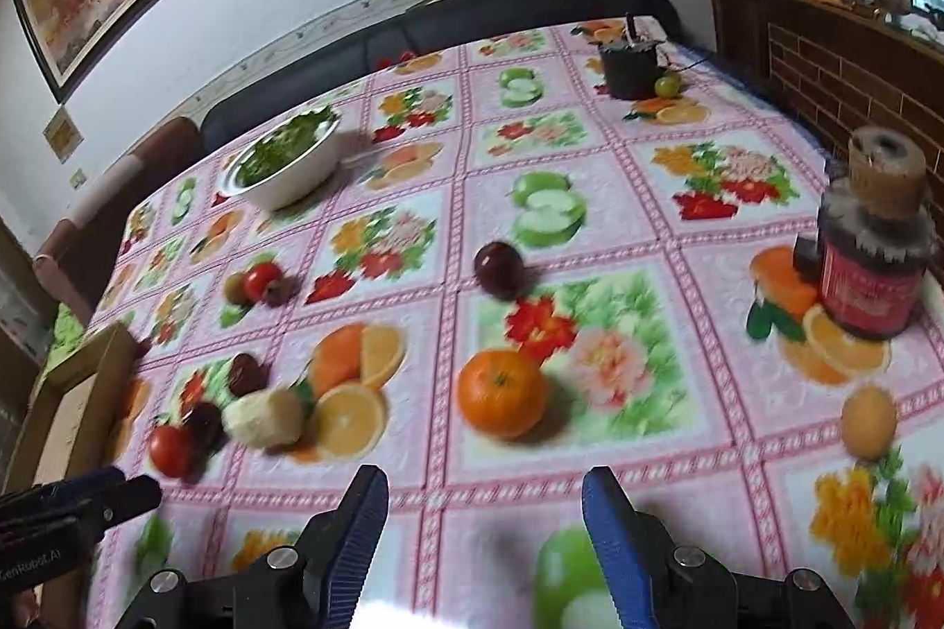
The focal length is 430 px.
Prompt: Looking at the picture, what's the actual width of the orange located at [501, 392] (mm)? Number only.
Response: 35

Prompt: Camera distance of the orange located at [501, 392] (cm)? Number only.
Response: 15.3

